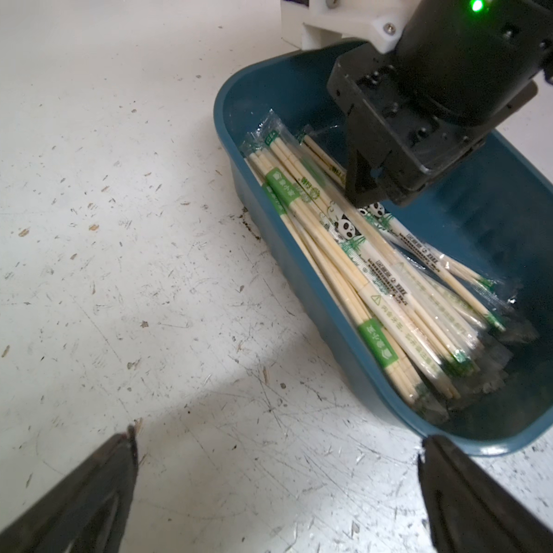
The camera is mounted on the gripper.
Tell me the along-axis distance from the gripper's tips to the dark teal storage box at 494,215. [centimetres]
To be level with the dark teal storage box at 494,215, the gripper must still advance 15.7 centimetres.
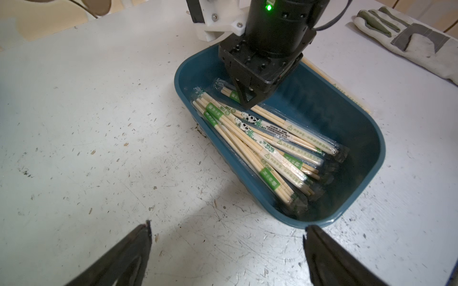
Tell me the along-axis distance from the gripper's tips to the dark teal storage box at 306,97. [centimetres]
To be level with the dark teal storage box at 306,97, the gripper must still advance 18.7 centimetres.
